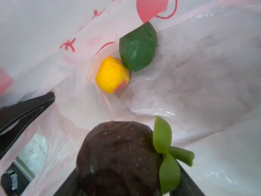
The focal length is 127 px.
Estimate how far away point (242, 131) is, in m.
0.17
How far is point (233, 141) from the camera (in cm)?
17.5
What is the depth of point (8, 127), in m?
0.11
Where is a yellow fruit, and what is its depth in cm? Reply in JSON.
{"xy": [112, 75], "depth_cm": 21.6}
